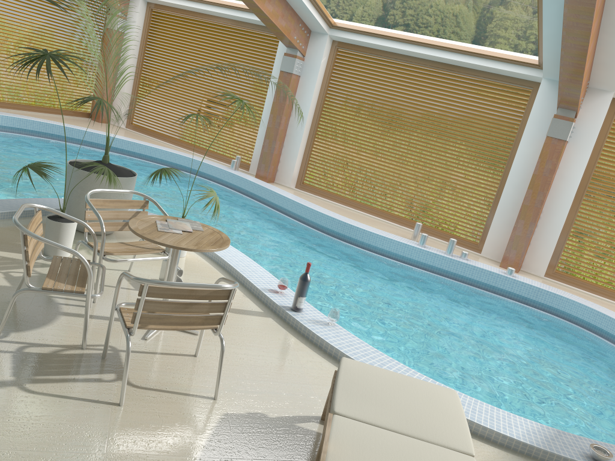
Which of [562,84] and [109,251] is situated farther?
[562,84]

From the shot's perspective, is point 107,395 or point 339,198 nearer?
point 107,395

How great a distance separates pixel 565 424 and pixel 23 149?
29.9ft

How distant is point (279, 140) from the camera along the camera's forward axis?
10645 millimetres

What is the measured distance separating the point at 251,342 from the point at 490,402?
7.18 feet

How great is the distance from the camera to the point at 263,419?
10.1ft

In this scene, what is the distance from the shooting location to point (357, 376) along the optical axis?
293 centimetres

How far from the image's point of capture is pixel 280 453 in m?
2.83

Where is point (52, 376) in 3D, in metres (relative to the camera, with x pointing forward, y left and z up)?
(2.96, 1.42, -0.81)

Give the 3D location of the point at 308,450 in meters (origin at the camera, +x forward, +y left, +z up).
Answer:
(2.91, 0.00, -1.20)

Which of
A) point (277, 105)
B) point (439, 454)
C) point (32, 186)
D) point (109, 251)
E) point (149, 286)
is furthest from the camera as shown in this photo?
point (277, 105)

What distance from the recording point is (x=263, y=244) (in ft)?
24.5

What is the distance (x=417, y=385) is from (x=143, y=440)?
1.49m

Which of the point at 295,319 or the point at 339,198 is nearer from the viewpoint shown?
the point at 295,319

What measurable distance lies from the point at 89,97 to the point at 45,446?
272cm

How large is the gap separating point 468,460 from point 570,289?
6991mm

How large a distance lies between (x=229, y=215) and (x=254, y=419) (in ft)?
18.7

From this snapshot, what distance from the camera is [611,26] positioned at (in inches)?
251

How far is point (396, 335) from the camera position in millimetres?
5493

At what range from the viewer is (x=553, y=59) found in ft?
25.4

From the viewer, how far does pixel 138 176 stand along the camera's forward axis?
31.3 feet

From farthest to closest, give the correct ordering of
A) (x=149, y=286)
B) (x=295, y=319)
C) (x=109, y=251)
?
1. (x=295, y=319)
2. (x=109, y=251)
3. (x=149, y=286)

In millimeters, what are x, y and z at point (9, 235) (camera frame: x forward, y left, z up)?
(4731, 2649, -45)
